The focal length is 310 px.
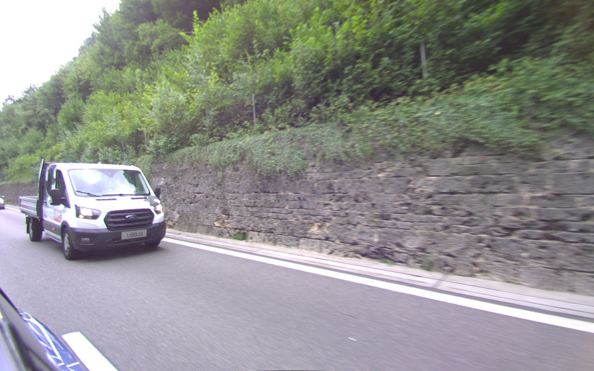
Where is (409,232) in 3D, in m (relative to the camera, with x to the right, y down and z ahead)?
(2.08, 0.83, 5.50)

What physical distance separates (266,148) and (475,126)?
4982 mm

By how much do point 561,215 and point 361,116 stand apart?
385cm

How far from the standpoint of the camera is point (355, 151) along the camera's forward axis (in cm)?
663

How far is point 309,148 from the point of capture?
753 cm

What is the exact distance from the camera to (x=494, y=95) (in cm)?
513

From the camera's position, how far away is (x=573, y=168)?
169 inches

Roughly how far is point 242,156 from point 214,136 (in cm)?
313

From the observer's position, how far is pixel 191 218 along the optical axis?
10209mm

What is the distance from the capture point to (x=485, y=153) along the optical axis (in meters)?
5.05

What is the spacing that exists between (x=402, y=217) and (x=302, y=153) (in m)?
2.98

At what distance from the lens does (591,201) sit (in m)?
4.10

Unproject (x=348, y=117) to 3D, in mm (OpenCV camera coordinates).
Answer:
(1269, -1495, 7040)

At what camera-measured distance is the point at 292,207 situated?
739 cm

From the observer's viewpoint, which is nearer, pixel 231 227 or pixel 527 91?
pixel 527 91

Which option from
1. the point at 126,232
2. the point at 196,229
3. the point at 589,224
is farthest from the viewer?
the point at 196,229

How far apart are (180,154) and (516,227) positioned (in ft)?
35.1

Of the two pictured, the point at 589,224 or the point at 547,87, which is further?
the point at 547,87

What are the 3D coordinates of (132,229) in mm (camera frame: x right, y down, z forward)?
(-4241, 1151, 8184)

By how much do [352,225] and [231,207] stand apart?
4.03 meters

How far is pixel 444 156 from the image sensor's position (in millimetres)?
5464

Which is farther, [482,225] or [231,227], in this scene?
[231,227]

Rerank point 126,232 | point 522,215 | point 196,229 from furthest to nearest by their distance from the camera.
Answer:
point 196,229
point 126,232
point 522,215
